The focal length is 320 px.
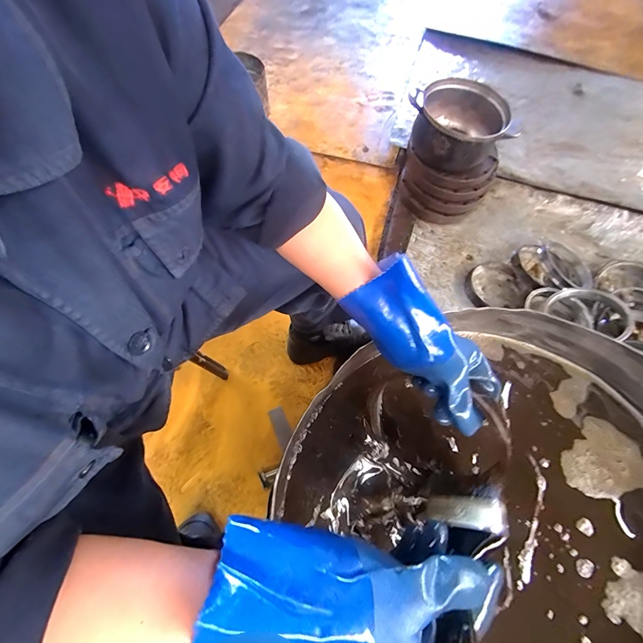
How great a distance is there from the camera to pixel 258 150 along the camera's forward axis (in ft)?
0.934

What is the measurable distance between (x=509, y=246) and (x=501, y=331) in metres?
0.602

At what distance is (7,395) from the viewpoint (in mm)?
176

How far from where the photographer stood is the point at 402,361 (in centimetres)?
36.6

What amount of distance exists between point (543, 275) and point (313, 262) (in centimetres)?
83.9

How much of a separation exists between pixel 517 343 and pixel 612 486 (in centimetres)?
21.7

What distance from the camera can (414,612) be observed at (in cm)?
22.9

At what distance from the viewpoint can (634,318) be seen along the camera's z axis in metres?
0.804

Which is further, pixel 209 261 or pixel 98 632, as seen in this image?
pixel 209 261

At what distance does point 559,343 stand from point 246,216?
0.476 m

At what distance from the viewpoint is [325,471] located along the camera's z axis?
0.444 m

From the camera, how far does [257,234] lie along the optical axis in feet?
1.239

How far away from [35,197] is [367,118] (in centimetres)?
131.8

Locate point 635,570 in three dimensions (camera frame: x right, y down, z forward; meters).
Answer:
(0.385, 0.305, 0.397)

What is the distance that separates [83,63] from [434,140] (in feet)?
2.647

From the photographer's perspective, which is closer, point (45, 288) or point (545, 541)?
point (45, 288)

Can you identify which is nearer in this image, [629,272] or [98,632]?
[98,632]

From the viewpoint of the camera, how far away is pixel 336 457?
44.9 centimetres

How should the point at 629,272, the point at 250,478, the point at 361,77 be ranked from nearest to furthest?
the point at 250,478
the point at 629,272
the point at 361,77

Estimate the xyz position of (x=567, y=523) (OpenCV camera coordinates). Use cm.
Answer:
(31.5, 25.9, 41.5)

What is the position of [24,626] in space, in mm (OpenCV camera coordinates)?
(-166, 170, 181)

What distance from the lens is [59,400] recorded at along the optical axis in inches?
7.99

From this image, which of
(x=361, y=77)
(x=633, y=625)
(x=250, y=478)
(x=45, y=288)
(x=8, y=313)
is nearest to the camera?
(x=8, y=313)
